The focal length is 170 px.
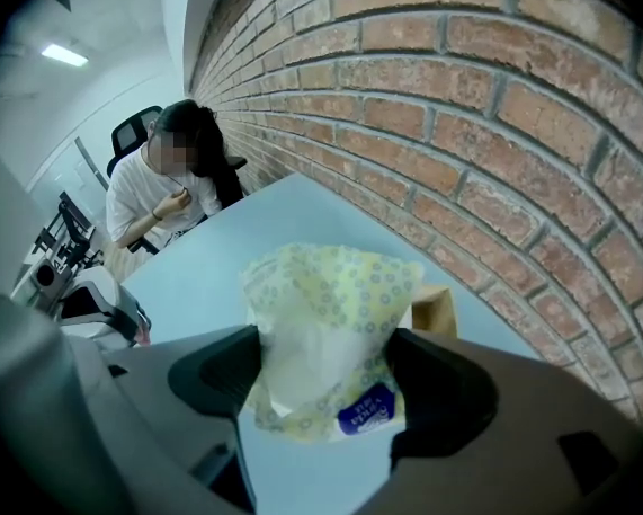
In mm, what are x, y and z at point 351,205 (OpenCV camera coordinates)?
(73, -126, 393)

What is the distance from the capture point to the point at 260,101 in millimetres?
433

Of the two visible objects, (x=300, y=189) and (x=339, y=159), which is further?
(x=300, y=189)

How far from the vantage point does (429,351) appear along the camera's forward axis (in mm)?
56

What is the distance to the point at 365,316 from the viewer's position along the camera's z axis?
0.239 feet

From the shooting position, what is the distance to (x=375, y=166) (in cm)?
27.0

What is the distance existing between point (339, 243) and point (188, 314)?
1.078ft

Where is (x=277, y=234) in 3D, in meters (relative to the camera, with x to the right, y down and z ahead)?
(-0.097, -0.049, 0.363)

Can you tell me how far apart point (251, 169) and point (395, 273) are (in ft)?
4.015

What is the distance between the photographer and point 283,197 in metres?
0.438

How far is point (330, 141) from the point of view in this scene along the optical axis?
1.047ft

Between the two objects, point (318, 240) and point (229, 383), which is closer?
point (229, 383)

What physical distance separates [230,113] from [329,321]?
124.6cm

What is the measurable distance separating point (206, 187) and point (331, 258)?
876mm

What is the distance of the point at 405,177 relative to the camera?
23.6 centimetres

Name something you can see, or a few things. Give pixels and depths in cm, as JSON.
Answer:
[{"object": "tissue pack", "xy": [321, 291], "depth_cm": 8.1}]

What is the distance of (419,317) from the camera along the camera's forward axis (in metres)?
0.225

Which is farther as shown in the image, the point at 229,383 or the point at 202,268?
the point at 202,268
